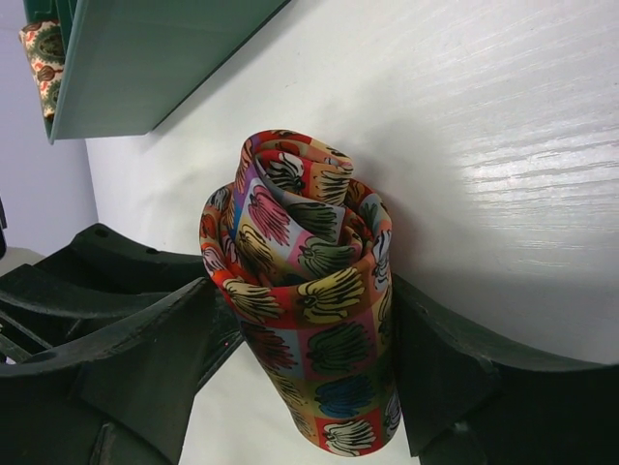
Need to know the nearer one: the point at <251, 198> or the point at <138, 442>.

The point at <138, 442>, it seems.

Need to know the nearer one: the point at <148, 158> or the roll at <305, 291>.

The roll at <305, 291>, it seems.

Need to know the nearer one: the point at <494, 299> or the point at <140, 302>.

The point at <494, 299>, it seems.

What's the distance to the point at <14, 354> from the camera position?

6.7 in from the camera.

From this vantage point, how far off is the point at <337, 141>?

That's 6.4 in.

If I drew a straight line from the point at <251, 198> to the roll at <305, 291>, how long would it be?

It's about 1.3 in.

How far do you reckon the point at <337, 141> is from the point at <14, 354>?

Around 6.8 in, point to point.

